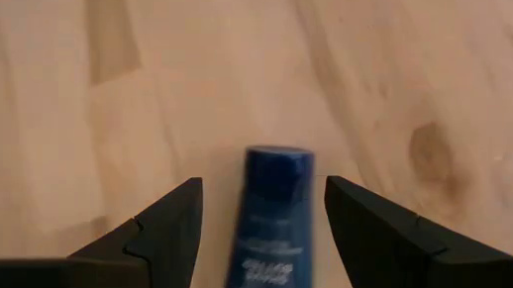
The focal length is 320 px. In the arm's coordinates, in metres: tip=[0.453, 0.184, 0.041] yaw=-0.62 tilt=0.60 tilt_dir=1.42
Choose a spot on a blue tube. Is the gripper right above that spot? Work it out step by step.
Blue tube: pixel (274, 224)
Where the gripper would land: (278, 187)
Gap right in the picture ≈ -0.002 m
Gap up in the picture ≈ -0.014 m
Picture right, in the arm's axes = (cos(yaw), sin(yaw)) = (cos(-0.62), sin(-0.62)) = (0.814, -0.581)
Picture up, in the arm's axes = (-sin(yaw), cos(yaw)) = (0.581, 0.814)
Move = gap right × picture right + gap up × picture up = -0.002 × (0.814, -0.581) + (-0.014) × (0.581, 0.814) = (-0.010, -0.010) m
Target = tip + move = (0.453, 0.184) + (-0.010, -0.010) = (0.443, 0.174) m
Length of the move = √((-0.010)² + (-0.010)²) = 0.014 m
Lined up (within 0.02 m)? 0.014 < 0.02, so yes
